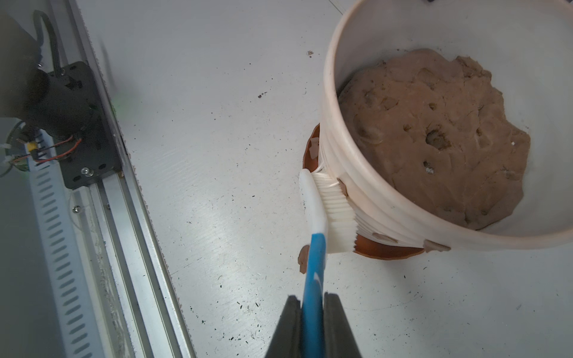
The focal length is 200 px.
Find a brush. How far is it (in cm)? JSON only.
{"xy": [336, 211], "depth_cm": 12.4}
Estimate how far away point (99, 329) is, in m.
0.239
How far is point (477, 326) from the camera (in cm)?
24.9
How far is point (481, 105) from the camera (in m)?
0.175
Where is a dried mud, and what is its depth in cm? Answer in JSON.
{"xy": [435, 245], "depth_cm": 12.4}
